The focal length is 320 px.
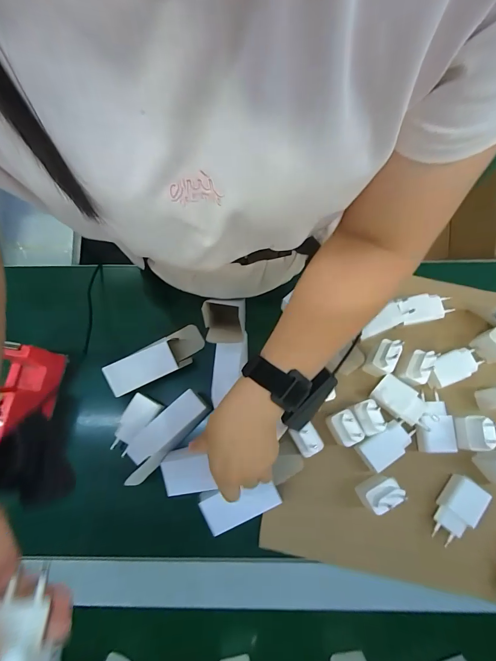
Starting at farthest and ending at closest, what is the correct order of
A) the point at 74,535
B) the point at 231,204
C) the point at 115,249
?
the point at 115,249, the point at 74,535, the point at 231,204

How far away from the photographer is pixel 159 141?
0.17m

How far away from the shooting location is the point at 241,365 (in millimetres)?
405

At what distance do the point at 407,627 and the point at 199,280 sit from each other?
0.56 meters

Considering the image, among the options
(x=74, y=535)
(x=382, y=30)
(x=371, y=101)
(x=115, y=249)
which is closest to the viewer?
(x=382, y=30)

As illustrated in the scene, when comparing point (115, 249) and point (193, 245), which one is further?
point (115, 249)

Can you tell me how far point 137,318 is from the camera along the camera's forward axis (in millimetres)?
498

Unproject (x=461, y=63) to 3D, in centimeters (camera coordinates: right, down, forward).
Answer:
(9.0, -11.2, 14.1)

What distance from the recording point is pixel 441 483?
393 millimetres

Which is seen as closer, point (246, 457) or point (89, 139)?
point (89, 139)

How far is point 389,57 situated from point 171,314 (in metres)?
0.42

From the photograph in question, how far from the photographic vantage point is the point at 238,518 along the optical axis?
1.183ft

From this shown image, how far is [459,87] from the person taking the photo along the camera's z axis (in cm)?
14.8

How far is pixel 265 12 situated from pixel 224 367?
1.067 ft

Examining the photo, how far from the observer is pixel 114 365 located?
414 mm

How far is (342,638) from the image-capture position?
38.4 centimetres

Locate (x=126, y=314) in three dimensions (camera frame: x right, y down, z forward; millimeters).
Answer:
(-190, -23, 496)

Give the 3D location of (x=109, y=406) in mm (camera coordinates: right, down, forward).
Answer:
(-199, 112, 447)

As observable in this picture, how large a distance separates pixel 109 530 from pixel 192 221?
0.39m

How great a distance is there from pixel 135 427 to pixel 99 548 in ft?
0.47

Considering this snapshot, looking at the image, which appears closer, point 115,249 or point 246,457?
point 246,457

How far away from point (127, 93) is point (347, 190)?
0.13 meters

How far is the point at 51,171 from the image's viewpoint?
6.91 inches
